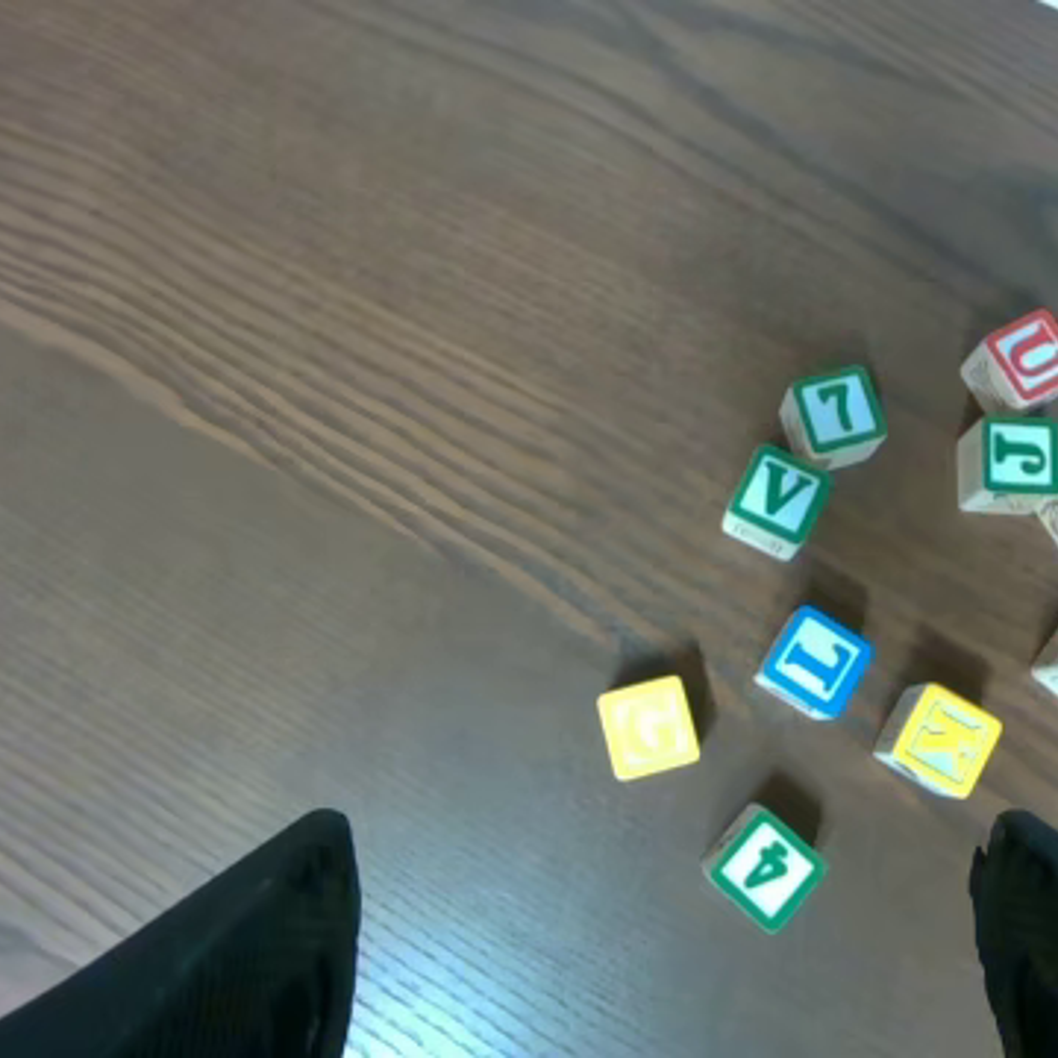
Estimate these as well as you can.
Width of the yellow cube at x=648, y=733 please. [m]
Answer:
0.028
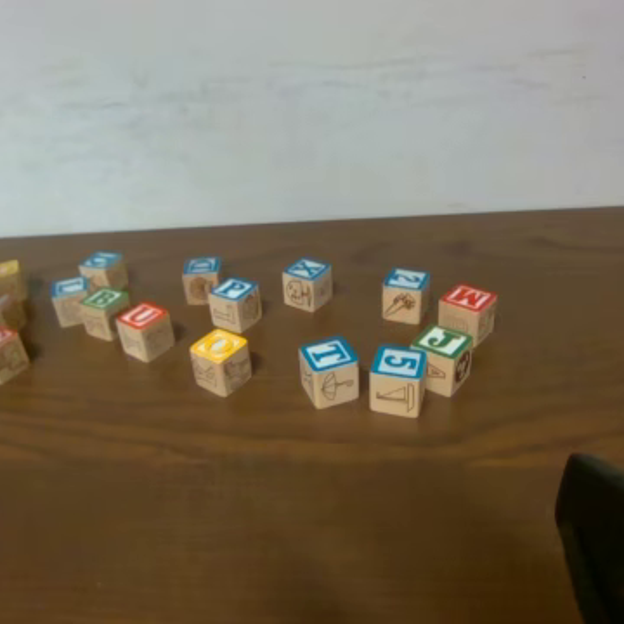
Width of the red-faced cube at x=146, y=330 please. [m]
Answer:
0.038
